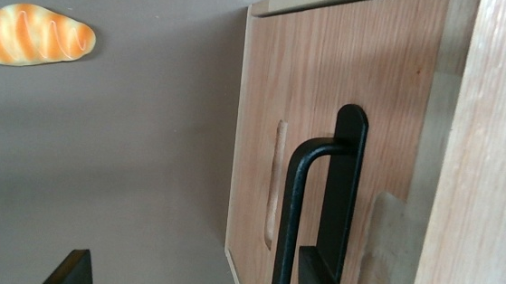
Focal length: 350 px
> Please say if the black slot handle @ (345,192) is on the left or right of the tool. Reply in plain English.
The lateral correction needed for the black slot handle @ (345,192) is to the right.
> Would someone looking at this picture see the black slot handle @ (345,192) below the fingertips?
No.
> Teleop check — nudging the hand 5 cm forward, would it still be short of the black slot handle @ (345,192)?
No.
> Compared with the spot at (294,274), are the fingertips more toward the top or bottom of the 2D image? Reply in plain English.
The fingertips are closer to the top edge than the spot at (294,274).
